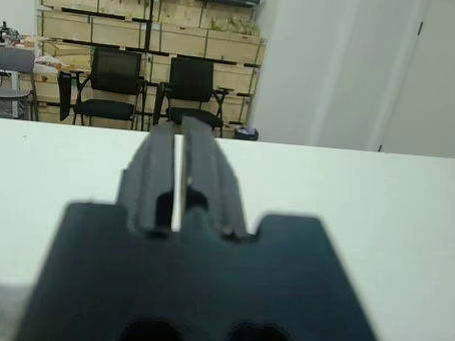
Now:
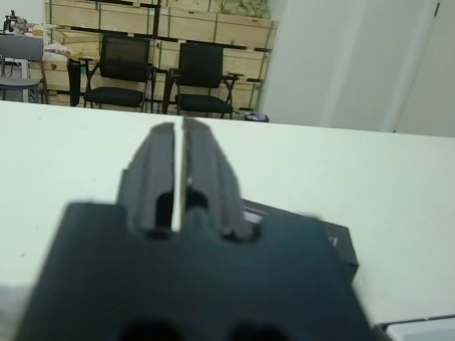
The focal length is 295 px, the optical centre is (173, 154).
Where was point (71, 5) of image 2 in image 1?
[63, 18]
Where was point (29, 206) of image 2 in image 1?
[7, 234]
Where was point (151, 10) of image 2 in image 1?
[143, 25]
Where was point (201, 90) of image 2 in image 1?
[192, 104]
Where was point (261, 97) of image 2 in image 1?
[250, 112]
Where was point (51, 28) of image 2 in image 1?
[43, 40]
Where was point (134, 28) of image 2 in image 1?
[126, 42]
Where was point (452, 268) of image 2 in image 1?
[436, 298]
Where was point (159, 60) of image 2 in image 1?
[151, 74]
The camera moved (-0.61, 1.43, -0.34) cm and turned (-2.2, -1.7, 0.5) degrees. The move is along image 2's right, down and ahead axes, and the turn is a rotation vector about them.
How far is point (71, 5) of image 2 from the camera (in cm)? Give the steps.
Match in image 1: (63, 18)
Lens distortion: small
Corrected for the turn = (63, 18) rotated by (2.2, 1.7, -0.5) degrees = (70, 7)
Disparity in y = 7 - 5 = 2 px, too small to triangulate
Depth ≈ 279.1 cm
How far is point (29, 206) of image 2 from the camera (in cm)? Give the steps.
Match in image 1: (7, 234)
Lens distortion: small
Corrected for the turn = (7, 234) rotated by (2.2, 1.7, -0.5) degrees = (20, 222)
Disparity in y = 222 - 206 = 16 px
Pixels from centre = 222 - 154 = 68 px
Depth = (focal length × move down - pixels from centre × move ahead) / disparity = (295 × 1.43 - 68 × (-0.34)) / 16 = (421.85 - (-23.12)) / 16 = 444.97 / 16 = 27.8 cm
